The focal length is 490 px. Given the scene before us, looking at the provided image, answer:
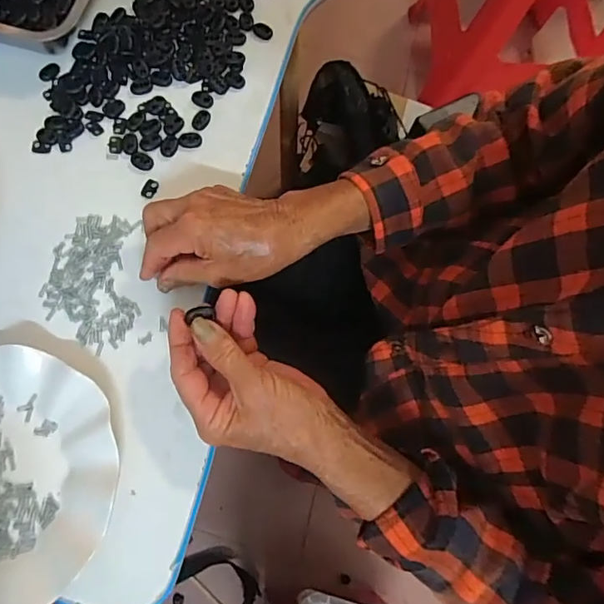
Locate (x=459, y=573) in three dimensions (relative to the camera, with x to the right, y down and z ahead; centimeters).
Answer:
(9.6, 17.2, 34.2)

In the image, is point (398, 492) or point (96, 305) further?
point (96, 305)

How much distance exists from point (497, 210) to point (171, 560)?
0.374m

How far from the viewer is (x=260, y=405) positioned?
1.045 ft

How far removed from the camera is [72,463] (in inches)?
13.36

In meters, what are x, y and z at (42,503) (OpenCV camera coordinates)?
(-0.188, 0.145, 0.333)

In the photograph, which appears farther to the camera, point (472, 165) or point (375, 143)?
point (375, 143)

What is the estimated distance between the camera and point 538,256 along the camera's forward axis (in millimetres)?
316

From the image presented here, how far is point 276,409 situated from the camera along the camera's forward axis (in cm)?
31.9

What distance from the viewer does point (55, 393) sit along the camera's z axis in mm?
348

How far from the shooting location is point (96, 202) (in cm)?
40.5

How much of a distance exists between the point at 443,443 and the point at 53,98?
47.4 cm

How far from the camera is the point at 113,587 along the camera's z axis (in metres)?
0.326

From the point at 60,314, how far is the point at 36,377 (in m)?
0.054

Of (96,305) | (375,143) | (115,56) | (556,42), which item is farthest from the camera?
(556,42)

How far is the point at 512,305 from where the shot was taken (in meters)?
0.331

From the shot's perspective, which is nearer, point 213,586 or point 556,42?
point 213,586

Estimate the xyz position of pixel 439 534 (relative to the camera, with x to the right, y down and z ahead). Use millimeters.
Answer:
(83, 146, 338)

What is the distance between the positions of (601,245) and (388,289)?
0.667 ft

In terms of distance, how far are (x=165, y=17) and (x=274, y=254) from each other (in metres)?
0.299

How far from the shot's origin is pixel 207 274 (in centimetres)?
36.0

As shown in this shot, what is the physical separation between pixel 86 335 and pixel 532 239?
32.3 cm

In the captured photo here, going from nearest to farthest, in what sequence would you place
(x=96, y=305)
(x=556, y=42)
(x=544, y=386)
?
1. (x=544, y=386)
2. (x=96, y=305)
3. (x=556, y=42)
